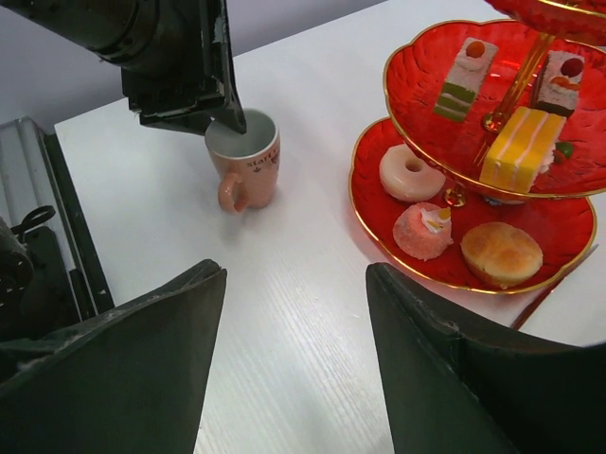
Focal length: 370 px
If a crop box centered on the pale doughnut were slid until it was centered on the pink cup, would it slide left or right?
left
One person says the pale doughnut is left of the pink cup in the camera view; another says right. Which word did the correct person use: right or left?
right
